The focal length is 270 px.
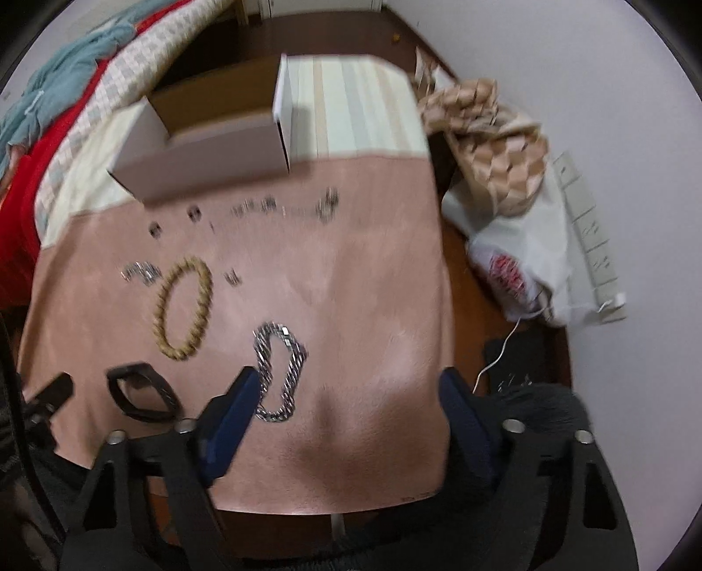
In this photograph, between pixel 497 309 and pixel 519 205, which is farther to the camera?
pixel 497 309

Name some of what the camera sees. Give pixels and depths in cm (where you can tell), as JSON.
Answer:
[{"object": "box", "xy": [206, 149], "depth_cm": 18.1}, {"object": "power strip", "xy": [588, 246]}, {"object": "bead bracelet", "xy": [184, 308]}, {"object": "silver chain bracelet", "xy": [281, 369]}]

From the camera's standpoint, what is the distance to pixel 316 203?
231mm

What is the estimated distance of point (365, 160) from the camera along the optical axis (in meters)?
0.24

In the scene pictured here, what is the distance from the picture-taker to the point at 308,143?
24.7cm

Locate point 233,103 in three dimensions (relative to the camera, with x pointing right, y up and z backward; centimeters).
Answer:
(-13.7, 23.0, -23.7)

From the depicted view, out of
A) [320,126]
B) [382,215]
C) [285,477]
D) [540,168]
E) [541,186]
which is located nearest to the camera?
[285,477]

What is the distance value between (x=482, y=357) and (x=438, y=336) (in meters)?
0.52

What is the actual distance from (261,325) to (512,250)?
0.56 meters

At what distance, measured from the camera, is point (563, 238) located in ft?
1.63

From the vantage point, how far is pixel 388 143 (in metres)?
0.25

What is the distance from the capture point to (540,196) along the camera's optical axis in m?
0.53

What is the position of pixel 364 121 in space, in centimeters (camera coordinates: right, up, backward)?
(1.7, 19.8, -25.6)

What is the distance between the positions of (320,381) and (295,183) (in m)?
0.18

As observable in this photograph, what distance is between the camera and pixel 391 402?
0.645 feet

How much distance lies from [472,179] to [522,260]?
0.20m

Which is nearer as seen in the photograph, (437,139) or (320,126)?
(320,126)

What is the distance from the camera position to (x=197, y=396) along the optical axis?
19.1cm
